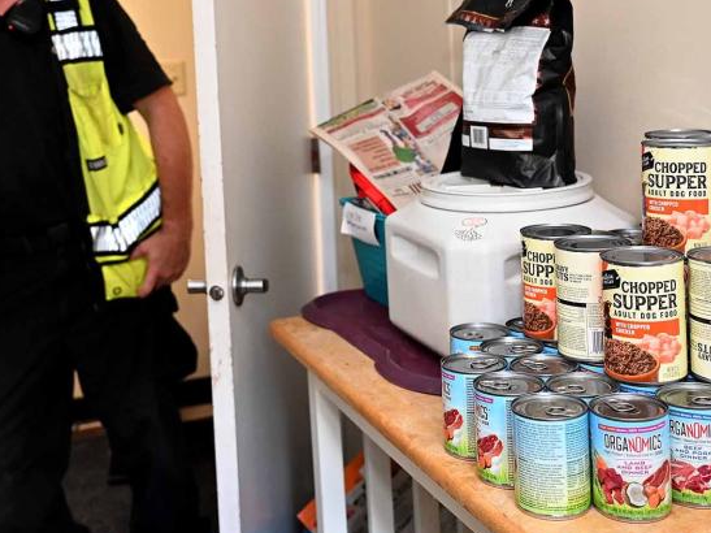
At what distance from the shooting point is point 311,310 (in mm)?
1675

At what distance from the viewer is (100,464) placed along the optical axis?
340 centimetres

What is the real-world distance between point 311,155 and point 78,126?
0.49m

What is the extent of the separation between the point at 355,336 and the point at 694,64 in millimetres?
587

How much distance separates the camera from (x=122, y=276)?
7.33 feet

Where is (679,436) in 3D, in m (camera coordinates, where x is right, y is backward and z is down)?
(0.28, -0.91, 0.15)

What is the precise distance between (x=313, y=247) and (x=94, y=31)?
65cm

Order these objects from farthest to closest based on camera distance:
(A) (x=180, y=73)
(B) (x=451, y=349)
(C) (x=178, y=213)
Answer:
(A) (x=180, y=73), (C) (x=178, y=213), (B) (x=451, y=349)

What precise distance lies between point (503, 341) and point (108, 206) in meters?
1.27

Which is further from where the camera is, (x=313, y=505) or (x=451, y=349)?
(x=313, y=505)

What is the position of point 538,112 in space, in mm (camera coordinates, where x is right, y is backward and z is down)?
(220, -1253, -185)

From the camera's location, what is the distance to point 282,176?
2061 millimetres

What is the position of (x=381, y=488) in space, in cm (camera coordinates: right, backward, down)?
(4, -159, 33)

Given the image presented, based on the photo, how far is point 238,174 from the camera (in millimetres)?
1667

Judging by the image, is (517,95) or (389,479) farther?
(389,479)

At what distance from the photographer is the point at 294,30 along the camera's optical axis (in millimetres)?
2169

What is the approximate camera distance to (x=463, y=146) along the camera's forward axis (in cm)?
137

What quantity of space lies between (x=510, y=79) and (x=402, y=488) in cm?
88

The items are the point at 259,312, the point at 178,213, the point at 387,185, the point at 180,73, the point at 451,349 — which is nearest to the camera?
the point at 451,349

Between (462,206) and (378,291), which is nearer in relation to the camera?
(462,206)

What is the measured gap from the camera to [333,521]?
1.66 metres

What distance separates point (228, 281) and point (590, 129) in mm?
583

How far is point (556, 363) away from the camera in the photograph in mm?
1072
